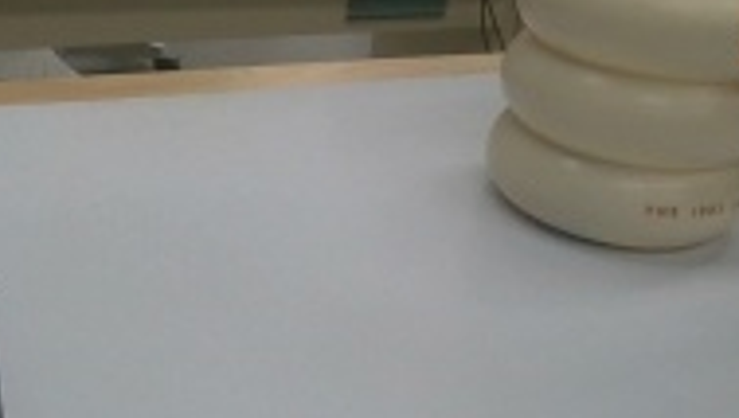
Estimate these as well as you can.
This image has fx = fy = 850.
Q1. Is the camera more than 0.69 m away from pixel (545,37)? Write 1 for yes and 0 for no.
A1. 0

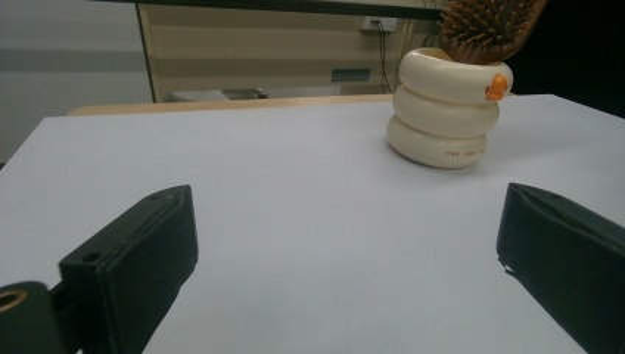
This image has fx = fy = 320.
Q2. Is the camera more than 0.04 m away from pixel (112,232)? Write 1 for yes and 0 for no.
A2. 1

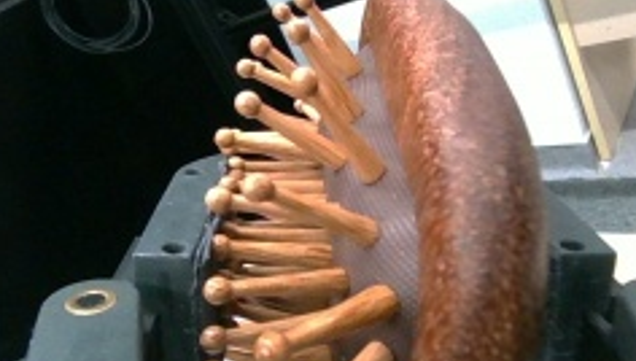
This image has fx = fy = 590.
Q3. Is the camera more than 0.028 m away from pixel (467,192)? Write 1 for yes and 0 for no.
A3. 1

